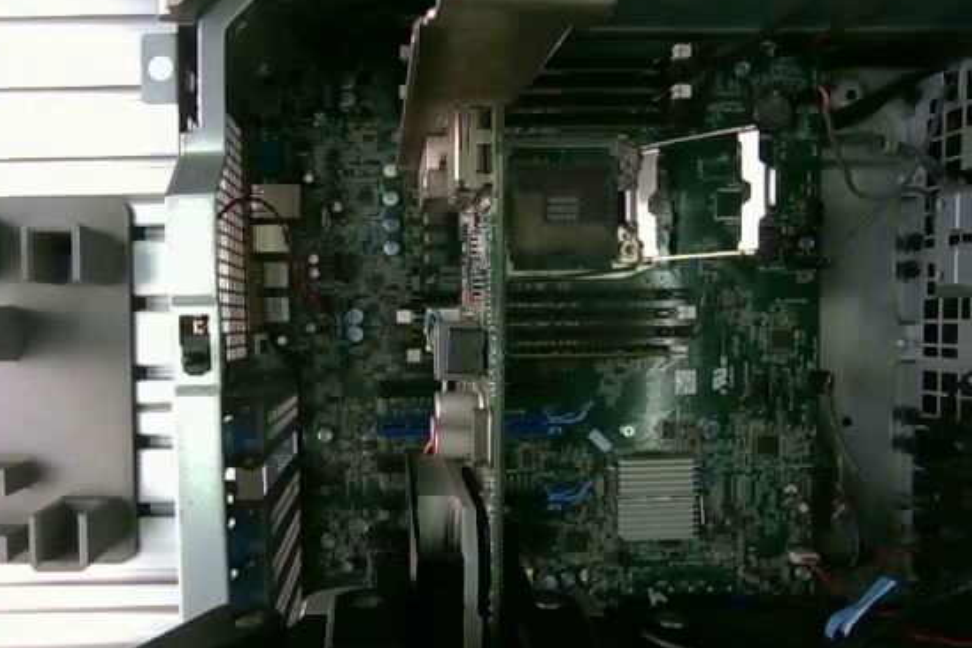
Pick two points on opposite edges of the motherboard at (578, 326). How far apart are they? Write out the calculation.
Real span ≈ 29.9 cm
Edges: (267, 332), (817, 322)
Span in pixels = √((817 − 267)² + (332 − 322)²) = 550 px
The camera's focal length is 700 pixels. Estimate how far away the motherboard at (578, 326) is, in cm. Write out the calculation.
Distance = focal length × real span ÷ span in pixels = 700 × 29.9 ÷ 550 = 38.1 cm
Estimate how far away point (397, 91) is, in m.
0.372
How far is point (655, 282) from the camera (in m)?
0.377
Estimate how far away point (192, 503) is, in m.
0.231
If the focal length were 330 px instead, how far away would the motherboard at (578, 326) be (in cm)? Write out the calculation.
Distance = focal length × real span ÷ span in pixels = 330 × 29.9 ÷ 550 = 17.9 cm
